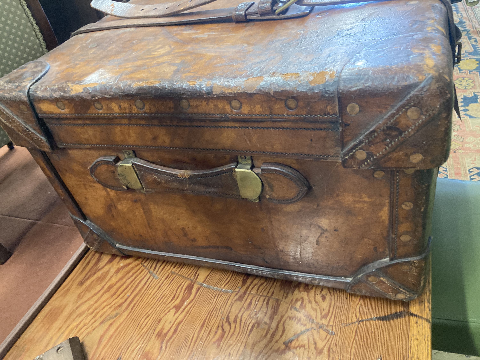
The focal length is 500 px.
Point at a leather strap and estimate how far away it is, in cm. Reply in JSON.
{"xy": [198, 17], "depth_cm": 75.6}
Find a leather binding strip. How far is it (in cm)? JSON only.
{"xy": [207, 136], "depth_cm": 59.8}
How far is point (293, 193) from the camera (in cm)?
60.7
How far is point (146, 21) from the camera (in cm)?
78.4
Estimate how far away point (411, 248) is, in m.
0.602
